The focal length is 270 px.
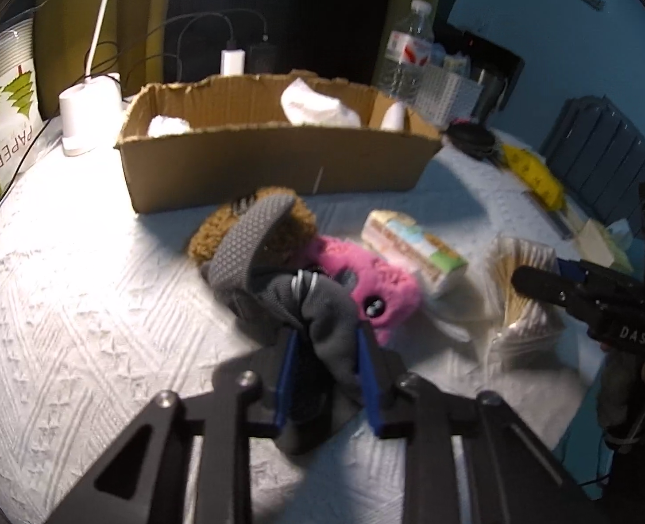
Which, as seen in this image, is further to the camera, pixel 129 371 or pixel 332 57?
pixel 332 57

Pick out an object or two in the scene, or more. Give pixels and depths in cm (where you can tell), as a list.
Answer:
- grey glove [314, 312]: 11.1 cm
- counter [84, 285]

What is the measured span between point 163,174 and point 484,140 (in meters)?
0.43

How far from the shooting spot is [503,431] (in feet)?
0.17

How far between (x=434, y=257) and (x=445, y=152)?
29.2 centimetres

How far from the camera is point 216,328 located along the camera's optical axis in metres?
0.13

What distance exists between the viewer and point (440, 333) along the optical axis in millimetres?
159

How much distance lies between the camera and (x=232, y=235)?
11.9 cm

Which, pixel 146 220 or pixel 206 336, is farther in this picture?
pixel 146 220

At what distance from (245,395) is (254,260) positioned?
6.0 cm

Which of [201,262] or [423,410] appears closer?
[423,410]

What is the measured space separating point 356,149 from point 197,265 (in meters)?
0.14

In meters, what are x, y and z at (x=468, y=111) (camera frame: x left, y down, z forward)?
(-0.298, -0.309, 0.435)

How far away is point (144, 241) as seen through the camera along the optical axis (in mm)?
157

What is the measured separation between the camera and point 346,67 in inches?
30.83

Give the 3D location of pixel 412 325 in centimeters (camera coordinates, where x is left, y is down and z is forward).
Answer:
(-5.6, 4.0, 16.0)

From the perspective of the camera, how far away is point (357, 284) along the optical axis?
13.4 cm

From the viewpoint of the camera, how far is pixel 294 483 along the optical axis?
9.2 centimetres
